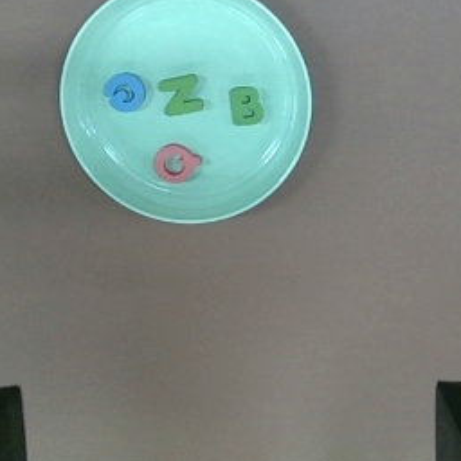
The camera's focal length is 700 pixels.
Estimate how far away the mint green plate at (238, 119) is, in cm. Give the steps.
True size ≈ 19.6 cm
Opposite edges: (62, 99), (310, 99)
Size in the image = 310 - 62 = 248 px
Distance from the camera = focal length · true size / size in the image = 700 · 19.6 / 248 = 55.3 cm
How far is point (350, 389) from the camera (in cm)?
63.9
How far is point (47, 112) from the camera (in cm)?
57.8
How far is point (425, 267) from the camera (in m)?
0.61
